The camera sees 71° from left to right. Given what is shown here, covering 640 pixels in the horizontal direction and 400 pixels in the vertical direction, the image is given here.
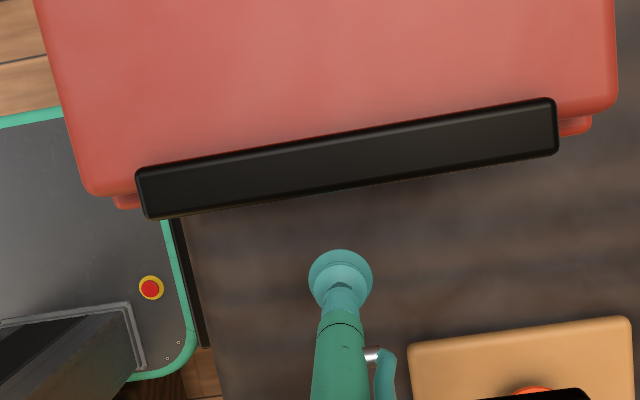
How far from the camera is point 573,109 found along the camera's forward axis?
170 millimetres

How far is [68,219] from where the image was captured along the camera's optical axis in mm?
818

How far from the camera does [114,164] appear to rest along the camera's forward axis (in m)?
0.181

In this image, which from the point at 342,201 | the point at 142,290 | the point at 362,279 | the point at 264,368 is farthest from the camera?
the point at 142,290

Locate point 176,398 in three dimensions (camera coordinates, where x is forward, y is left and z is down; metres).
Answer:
(1.098, 0.354, 0.490)

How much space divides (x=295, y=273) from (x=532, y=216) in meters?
0.153

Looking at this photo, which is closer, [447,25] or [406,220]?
[447,25]

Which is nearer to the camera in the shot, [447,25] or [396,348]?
[447,25]

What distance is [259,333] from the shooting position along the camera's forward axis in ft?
0.982

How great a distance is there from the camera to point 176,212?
172mm

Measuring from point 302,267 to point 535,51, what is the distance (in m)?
0.183

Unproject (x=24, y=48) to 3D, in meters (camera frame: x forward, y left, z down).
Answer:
(1.020, 0.677, -0.347)

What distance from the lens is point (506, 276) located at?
284 mm

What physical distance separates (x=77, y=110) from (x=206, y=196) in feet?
0.210

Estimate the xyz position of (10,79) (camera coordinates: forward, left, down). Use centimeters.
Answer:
(103.5, 72.0, -28.0)

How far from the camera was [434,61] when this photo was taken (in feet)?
0.550

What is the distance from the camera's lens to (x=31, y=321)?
844 millimetres

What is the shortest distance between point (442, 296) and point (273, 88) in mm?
185

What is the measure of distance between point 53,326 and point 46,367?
0.179 meters

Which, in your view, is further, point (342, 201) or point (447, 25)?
point (342, 201)

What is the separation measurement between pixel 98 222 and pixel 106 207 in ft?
0.109

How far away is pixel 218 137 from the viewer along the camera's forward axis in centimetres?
17.7

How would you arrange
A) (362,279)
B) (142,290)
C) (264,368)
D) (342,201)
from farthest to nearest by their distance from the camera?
1. (142,290)
2. (264,368)
3. (342,201)
4. (362,279)
